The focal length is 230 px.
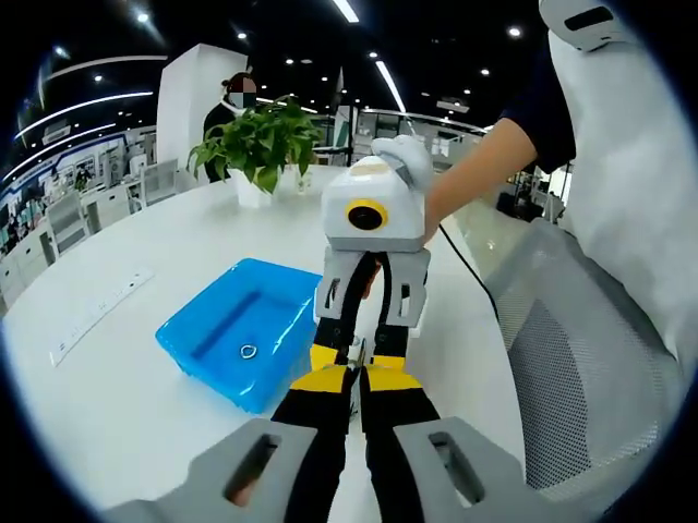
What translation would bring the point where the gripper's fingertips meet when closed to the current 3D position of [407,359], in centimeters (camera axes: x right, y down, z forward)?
(5.4, 4.5, 11.3)

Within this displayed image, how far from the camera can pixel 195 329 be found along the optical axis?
0.652ft

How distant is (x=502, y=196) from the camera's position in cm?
439.1

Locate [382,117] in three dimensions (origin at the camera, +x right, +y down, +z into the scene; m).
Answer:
(0.700, -3.573, 4.830)

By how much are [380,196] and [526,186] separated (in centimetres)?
577.8

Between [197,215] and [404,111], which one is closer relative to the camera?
[197,215]

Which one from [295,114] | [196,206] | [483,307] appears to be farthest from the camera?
[196,206]

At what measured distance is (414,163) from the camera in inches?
5.63

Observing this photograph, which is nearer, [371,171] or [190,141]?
[371,171]

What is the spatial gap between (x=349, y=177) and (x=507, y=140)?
22.4 centimetres

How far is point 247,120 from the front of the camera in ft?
1.68

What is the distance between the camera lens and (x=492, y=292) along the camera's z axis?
1.189ft

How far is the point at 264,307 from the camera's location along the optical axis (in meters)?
0.28

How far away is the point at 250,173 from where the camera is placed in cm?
51.5

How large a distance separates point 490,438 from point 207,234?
0.61 meters

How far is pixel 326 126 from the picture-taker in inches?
189.12

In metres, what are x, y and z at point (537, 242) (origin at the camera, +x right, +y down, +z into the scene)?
(0.302, -0.033, 0.291)

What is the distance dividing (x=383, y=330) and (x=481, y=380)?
152mm

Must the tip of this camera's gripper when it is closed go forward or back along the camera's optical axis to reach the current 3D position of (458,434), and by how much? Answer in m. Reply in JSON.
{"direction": "back", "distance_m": 0.069}

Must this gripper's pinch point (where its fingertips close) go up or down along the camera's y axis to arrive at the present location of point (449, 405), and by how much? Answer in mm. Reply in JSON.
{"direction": "down", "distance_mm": 78}

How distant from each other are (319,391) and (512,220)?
5620mm

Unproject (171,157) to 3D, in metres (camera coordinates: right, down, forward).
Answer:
(-2.587, -1.494, 2.252)

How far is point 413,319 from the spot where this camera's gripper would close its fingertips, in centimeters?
5.5

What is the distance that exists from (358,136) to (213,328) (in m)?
6.03

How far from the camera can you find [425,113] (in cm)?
491.6

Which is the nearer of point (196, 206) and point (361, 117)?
point (196, 206)

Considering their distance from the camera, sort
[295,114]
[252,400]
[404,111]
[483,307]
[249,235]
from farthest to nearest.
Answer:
[404,111], [295,114], [249,235], [483,307], [252,400]
